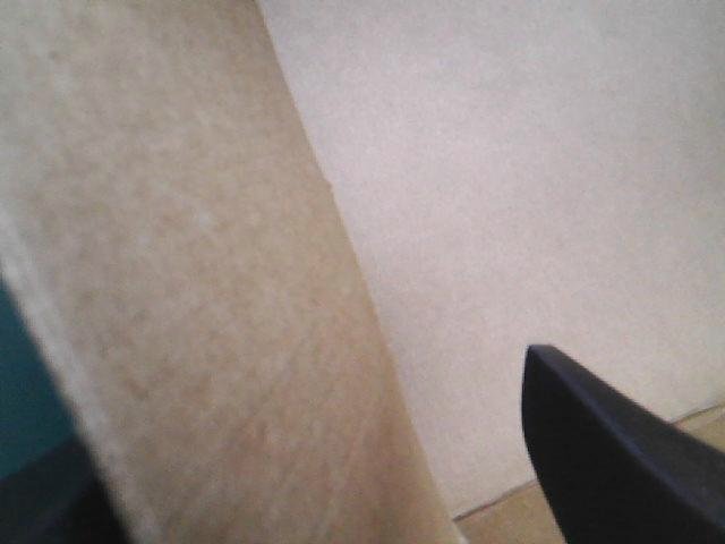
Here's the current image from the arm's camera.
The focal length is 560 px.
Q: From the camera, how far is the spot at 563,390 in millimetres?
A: 99mm
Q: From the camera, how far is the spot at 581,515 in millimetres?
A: 94mm
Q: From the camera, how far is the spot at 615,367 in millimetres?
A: 200mm
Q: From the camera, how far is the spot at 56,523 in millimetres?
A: 64mm
